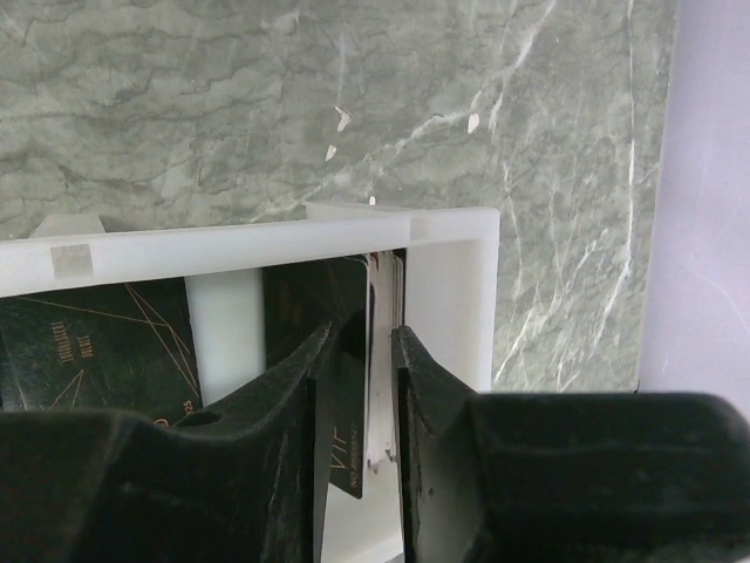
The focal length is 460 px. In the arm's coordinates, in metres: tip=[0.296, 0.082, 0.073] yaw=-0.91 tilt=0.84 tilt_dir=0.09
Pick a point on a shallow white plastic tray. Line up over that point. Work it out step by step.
Shallow white plastic tray: pixel (345, 225)
Spot straight below the gripper: (374, 330)
Offset right in the image ≈ -0.018 m
Offset up in the image ≈ 0.036 m
Image right, in the arm's axes = (cos(yaw), sin(yaw)) = (cos(-0.91), sin(-0.91)) = (0.614, -0.790)
Image up, in the arm's axes = (-sin(yaw), cos(yaw)) = (0.790, 0.614)
Move = offset right · image right + offset up · image up = -0.018 · (0.614, -0.790) + 0.036 · (0.790, 0.614) = (0.017, 0.036) m
New position = tip + move = (0.296, 0.082) + (0.017, 0.036) = (0.313, 0.118) m
Distance to move = √(0.017² + 0.036²) = 0.040 m
Lined up before the move (within 0.02 m)? 0.040 ≥ 0.02, so no
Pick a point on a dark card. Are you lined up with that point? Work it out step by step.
Dark card: pixel (100, 345)
Spot straight below the gripper: (374, 330)
Offset right in the image ≈ -0.078 m
Offset up in the image ≈ -0.005 m
Image right, in the arm's axes = (cos(yaw), sin(yaw)) = (cos(-0.91), sin(-0.91)) = (0.614, -0.790)
Image up, in the arm's axes = (-sin(yaw), cos(yaw)) = (0.790, 0.614)
Move = offset right · image right + offset up · image up = -0.078 · (0.614, -0.790) + (-0.005) · (0.790, 0.614) = (-0.052, 0.059) m
New position = tip + move = (0.296, 0.082) + (-0.052, 0.059) = (0.244, 0.141) m
Distance to move = √((-0.052)² + 0.059²) = 0.079 m
Lined up (within 0.02 m)? 0.079 ≥ 0.02, so no
